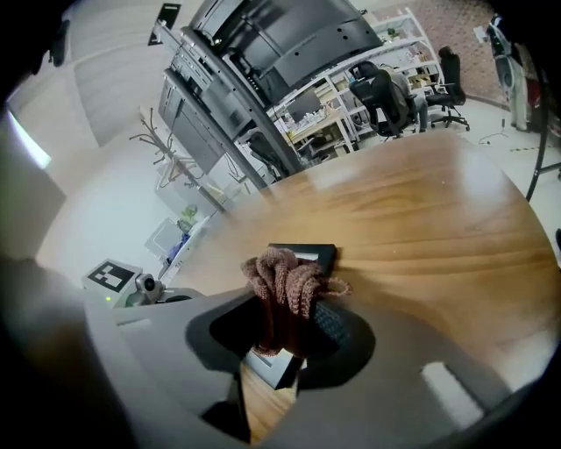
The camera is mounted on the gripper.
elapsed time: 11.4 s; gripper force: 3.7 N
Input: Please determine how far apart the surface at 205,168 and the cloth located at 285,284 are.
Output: Approx. 102.6 cm
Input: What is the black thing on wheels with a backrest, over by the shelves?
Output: An office chair
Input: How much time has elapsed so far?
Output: So far, 11.4 seconds have elapsed.
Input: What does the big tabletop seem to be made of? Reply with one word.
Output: Wood
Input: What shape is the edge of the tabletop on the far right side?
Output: Curved and rounded
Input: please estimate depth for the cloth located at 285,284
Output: Approx. 8.6 cm
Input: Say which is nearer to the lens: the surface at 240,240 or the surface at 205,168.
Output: The surface at 240,240
